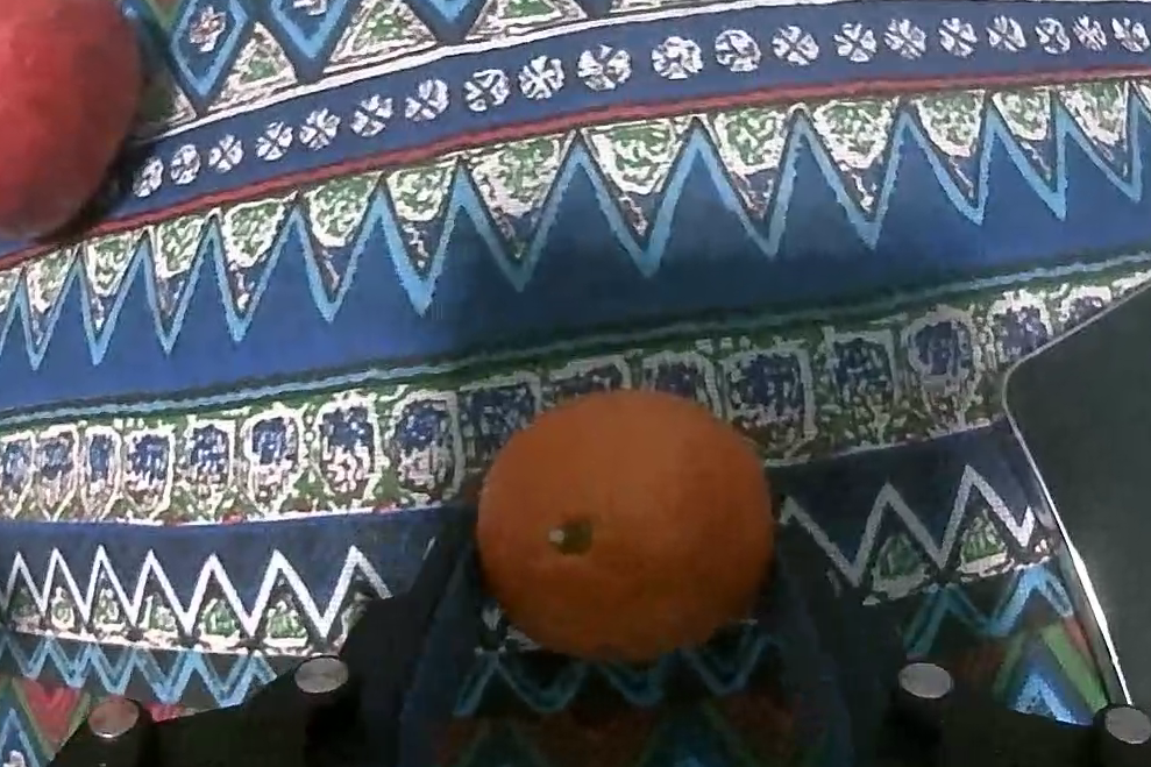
<question>which way does the red apple need to move to get to the small orange at (623, 516)? left or right?
A. right
B. left</question>
<answer>A</answer>
<question>Is the small orange at (623, 516) narrower than a width of 8 cm?
A. Yes
B. No</question>
<answer>A</answer>
<question>Down or up in the picture: which way must the small orange at (623, 516) go to end up at the red apple?
A. down
B. up</question>
<answer>B</answer>
